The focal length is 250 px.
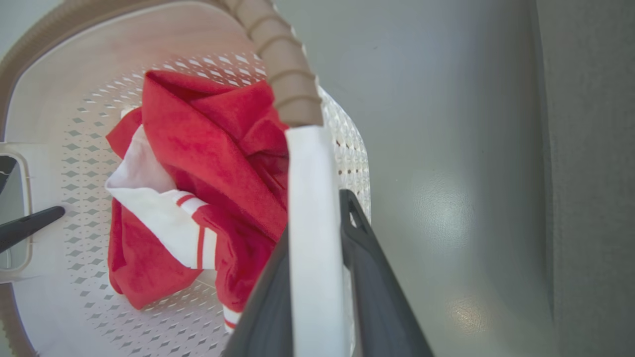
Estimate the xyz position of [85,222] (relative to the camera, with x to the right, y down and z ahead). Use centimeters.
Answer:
(-22.0, 4.3, 22.2)

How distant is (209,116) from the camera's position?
142 millimetres

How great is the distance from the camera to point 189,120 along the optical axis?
138 millimetres

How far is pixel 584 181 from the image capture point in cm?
16.5

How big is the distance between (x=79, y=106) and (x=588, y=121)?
0.386 meters

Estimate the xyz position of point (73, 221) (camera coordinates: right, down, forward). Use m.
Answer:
(-0.230, 0.041, 0.219)

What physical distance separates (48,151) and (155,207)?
5.42 inches

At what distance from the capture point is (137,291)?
7.82 inches

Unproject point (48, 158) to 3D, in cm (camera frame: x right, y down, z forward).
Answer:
(-23.5, -1.6, 20.1)

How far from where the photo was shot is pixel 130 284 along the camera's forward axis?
0.199 metres

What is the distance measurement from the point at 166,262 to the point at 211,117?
0.135 meters

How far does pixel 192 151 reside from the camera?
0.139m

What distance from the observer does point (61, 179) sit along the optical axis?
21.1 centimetres

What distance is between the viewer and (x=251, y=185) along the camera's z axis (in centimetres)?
13.7

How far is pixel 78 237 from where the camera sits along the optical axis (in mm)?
219
